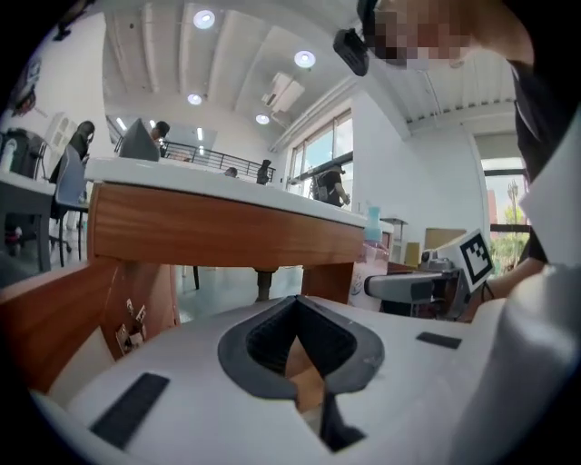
The z-distance from the camera to the point at (356, 167) is 2.70m.
The picture puts the point at (387, 127) at a depth of 2.04m.
Looking through the camera, the point at (236, 143) is about 5.48m away.
For the point at (310, 155) versus the point at (349, 216), the deeper object is the point at (310, 155).
Seen from the camera, the point at (278, 149) lies at a depth of 6.26m.
Relative to the camera, the point at (340, 105) sits at a depth of 3.17m.
